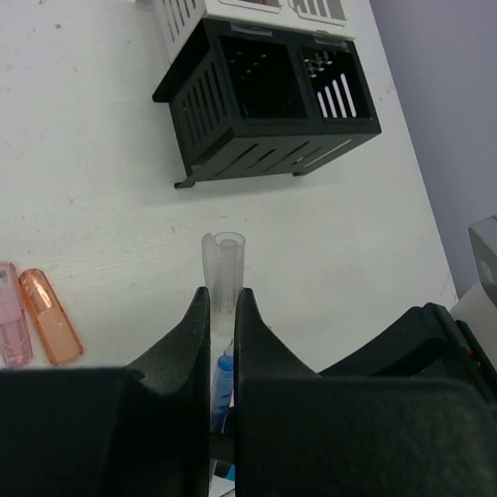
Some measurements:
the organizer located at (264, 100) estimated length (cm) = 21.2
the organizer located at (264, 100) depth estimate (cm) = 42.0
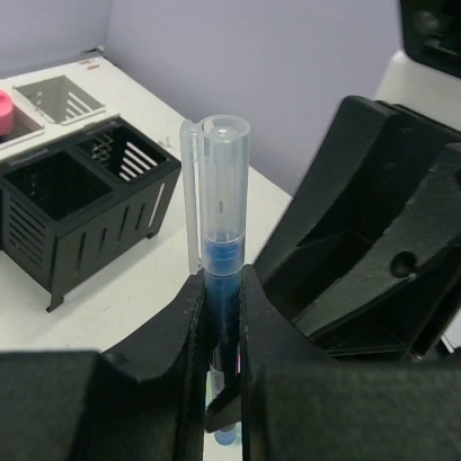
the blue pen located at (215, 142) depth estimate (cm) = 9.4
